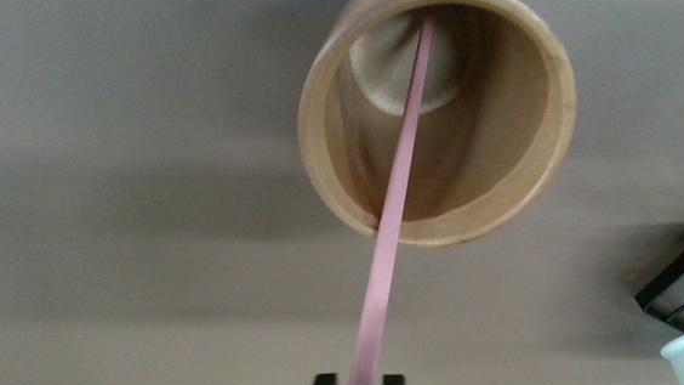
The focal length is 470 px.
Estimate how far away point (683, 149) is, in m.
0.273
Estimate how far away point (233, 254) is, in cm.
31.5
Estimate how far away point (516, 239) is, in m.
0.309
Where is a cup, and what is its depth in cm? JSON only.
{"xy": [500, 97], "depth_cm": 18.6}
